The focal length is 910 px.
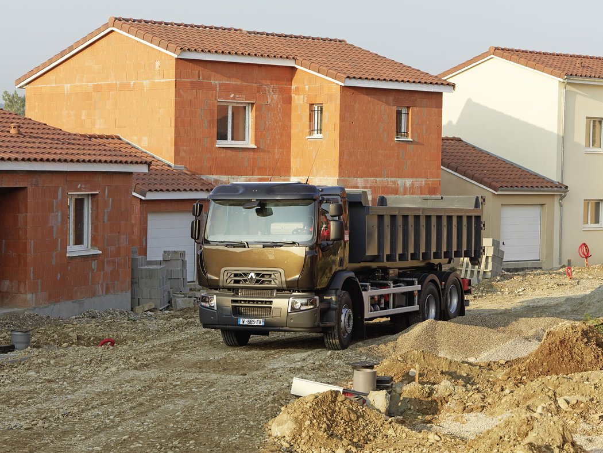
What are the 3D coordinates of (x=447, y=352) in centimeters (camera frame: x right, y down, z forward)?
(234, 202, 1464)

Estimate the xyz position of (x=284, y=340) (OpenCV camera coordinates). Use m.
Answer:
(-0.31, 2.06, 16.45)

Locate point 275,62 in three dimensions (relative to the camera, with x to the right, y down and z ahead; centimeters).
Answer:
(-79, -506, 2817)

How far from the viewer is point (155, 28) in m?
28.4

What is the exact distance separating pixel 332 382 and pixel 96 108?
1924cm

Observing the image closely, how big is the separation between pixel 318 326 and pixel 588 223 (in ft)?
78.9

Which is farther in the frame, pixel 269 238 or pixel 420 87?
pixel 420 87

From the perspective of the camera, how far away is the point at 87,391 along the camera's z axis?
38.0 feet

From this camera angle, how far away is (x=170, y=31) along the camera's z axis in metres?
28.5

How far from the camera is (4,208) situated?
692 inches

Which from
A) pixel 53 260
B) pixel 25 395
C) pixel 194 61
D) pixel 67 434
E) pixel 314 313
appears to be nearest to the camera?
pixel 67 434

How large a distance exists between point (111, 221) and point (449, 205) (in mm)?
7396

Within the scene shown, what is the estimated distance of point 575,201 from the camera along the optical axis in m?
34.9

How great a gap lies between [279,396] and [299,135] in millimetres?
18571

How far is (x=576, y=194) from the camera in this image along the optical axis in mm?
34875

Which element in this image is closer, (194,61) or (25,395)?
(25,395)

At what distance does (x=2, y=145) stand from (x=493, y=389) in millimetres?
10616

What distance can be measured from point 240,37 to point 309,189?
54.6ft

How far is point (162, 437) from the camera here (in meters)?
9.27

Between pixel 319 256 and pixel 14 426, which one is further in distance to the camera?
pixel 319 256

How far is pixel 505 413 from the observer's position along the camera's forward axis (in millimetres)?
9773

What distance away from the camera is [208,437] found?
928 centimetres

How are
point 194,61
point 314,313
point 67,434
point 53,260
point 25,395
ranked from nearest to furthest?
point 67,434 < point 25,395 < point 314,313 < point 53,260 < point 194,61
